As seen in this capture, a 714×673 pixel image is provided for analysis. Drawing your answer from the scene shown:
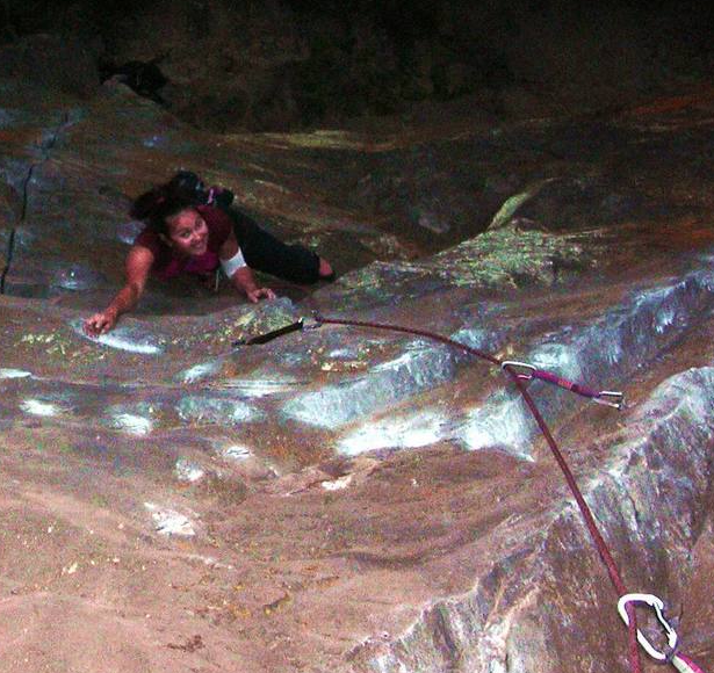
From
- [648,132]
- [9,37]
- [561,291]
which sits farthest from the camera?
[9,37]

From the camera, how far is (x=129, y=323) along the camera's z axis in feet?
11.6

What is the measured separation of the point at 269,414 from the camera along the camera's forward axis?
2.72m

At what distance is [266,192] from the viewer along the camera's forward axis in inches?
230

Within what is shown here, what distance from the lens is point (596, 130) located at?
6434 millimetres

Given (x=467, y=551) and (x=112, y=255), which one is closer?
(x=467, y=551)

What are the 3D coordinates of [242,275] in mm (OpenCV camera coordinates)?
(-521, -276, 4344)

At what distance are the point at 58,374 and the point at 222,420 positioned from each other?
2.19 feet

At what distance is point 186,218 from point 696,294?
2.00 metres

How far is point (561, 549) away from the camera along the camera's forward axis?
204 cm

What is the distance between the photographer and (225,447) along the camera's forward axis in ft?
8.37

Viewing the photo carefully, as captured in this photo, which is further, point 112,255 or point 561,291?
point 112,255

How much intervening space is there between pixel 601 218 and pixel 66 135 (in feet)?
10.8

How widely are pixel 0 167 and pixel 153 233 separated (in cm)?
171

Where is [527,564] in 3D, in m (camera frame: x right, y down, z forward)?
(0.35, 0.47, 1.98)

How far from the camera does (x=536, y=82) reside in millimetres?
8269

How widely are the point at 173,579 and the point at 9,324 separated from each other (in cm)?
180

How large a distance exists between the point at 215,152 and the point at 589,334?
12.6ft

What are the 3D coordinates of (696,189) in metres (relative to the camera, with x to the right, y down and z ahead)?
(1.73, -0.75, 4.90)

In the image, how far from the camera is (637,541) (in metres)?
2.18

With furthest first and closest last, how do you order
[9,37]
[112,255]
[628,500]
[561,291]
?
[9,37]
[112,255]
[561,291]
[628,500]

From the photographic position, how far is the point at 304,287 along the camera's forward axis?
4.75m

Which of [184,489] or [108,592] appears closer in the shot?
[108,592]
